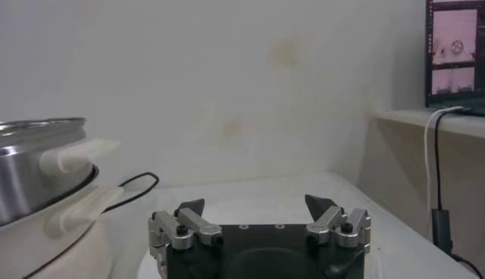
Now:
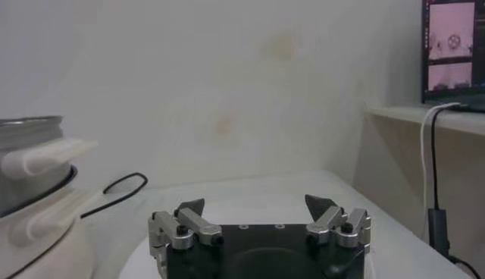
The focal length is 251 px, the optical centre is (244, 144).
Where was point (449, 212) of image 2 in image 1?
[451, 213]
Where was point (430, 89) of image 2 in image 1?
[433, 93]
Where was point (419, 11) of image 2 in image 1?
[423, 18]
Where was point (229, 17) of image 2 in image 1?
[238, 23]
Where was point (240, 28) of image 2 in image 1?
[249, 33]
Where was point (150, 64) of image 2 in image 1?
[162, 67]
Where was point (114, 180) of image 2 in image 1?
[125, 180]
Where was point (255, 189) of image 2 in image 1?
[262, 190]
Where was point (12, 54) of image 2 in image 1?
[31, 58]
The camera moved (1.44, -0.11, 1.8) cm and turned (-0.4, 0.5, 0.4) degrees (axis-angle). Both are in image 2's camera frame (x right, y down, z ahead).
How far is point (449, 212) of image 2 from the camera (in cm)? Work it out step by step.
Same point in image 1: (451, 213)
Lens distortion: small
Corrected for the turn = (451, 213) rotated by (0.4, -0.5, -0.4) degrees = (447, 209)
Parallax in y = 209 - 212 = -3 px, too small to triangulate
Estimated depth ~ 73.3 cm
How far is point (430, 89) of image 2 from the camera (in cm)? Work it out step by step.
Same point in image 1: (433, 93)
Lens distortion: small
Corrected for the turn = (433, 93) rotated by (0.4, -0.5, -0.4) degrees = (429, 90)
Parallax in x = 429 - 430 = -1 px, too small to triangulate
Estimated depth ~ 58.6 cm
